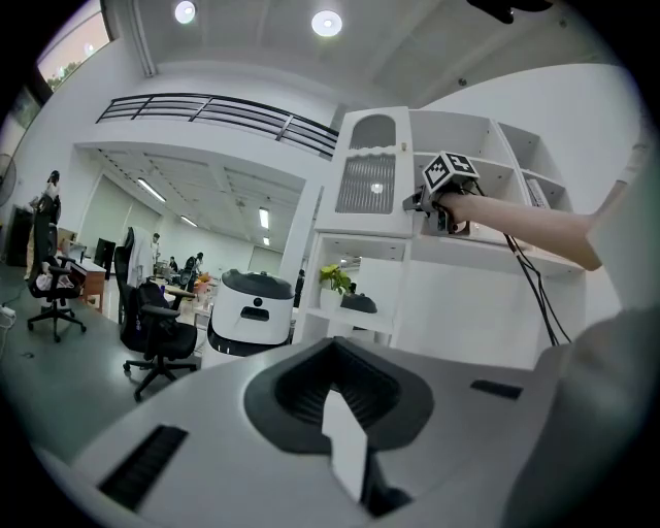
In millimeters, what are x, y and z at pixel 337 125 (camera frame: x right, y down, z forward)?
(145, -3164, 2891)

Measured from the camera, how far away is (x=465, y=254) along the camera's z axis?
38.8 cm

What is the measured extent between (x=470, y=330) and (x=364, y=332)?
785 millimetres

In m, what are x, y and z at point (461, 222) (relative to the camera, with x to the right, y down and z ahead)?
(0.267, -0.084, 0.261)

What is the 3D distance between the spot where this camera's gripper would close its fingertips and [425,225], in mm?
409

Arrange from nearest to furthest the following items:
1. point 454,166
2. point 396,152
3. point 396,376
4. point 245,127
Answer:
1. point 396,376
2. point 454,166
3. point 396,152
4. point 245,127

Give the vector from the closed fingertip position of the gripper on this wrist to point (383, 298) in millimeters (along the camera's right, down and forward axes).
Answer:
(495, 295, 1347)

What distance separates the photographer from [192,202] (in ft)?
11.173

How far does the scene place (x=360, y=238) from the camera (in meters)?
0.455

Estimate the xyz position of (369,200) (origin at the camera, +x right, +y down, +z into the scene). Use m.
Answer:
(0.119, -0.193, 0.457)

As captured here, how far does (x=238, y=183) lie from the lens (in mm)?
2532

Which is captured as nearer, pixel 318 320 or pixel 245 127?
pixel 318 320

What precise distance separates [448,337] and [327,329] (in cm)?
81.1

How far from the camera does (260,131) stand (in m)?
1.831

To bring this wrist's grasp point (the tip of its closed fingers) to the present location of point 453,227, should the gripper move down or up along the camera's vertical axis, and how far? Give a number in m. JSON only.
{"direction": "up", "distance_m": 0.127}

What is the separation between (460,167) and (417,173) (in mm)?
377

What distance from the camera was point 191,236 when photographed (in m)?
4.303

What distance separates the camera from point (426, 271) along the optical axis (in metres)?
1.126

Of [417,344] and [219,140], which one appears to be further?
[219,140]

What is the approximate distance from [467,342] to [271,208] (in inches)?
149.43

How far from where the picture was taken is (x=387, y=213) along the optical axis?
0.423m

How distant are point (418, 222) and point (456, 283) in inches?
32.05

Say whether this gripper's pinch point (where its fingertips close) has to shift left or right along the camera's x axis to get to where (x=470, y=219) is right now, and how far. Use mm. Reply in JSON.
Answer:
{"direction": "right", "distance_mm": 267}

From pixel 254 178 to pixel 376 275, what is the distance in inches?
100.71

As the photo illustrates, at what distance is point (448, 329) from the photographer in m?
0.830

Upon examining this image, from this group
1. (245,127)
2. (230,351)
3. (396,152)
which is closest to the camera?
(396,152)

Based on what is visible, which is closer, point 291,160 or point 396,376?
point 396,376
